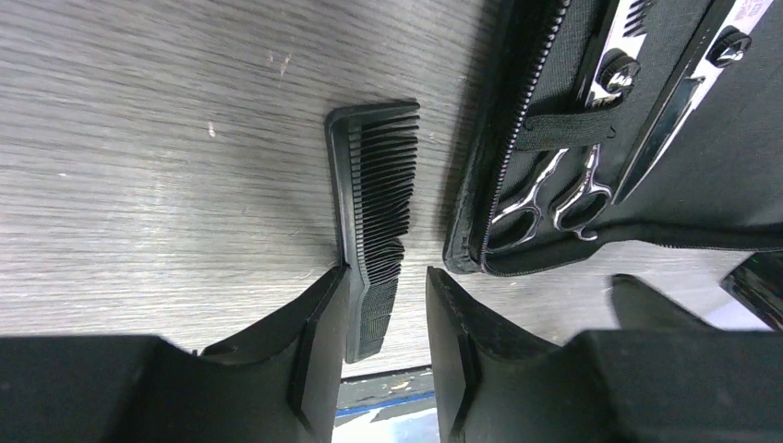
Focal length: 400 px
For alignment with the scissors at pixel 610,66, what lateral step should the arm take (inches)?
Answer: The lateral offset of the scissors at pixel 610,66 from the gripper fingertips is 2.2 in to the right.
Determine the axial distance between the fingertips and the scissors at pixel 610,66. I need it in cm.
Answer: In the pointing direction, the distance still to close between the jaws and the scissors at pixel 610,66 is 0.8 cm.
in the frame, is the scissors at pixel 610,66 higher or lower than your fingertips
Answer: In the frame, the scissors at pixel 610,66 appears higher than the fingertips.
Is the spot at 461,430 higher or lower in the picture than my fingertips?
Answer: The spot at 461,430 is lower in the picture.
